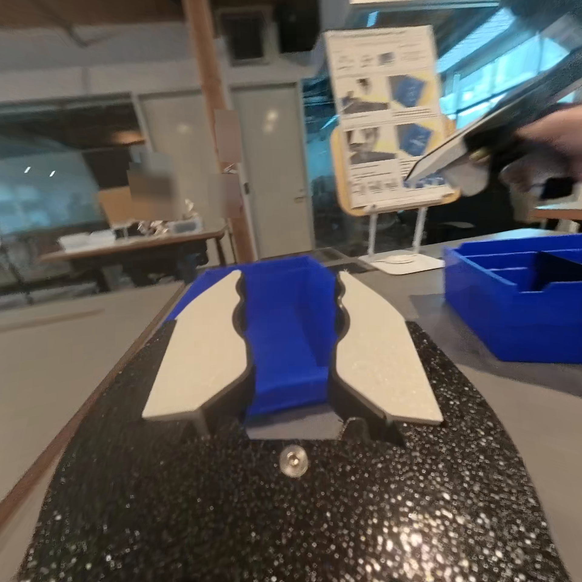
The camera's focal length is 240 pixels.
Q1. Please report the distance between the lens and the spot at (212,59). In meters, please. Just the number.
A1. 2.107

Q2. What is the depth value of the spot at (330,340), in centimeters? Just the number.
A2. 34.3

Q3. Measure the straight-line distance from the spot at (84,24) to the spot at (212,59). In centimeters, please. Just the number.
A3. 208.8

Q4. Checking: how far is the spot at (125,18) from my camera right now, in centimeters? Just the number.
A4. 280.3

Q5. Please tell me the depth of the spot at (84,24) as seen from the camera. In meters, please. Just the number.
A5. 2.788

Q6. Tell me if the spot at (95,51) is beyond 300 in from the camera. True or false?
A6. False.

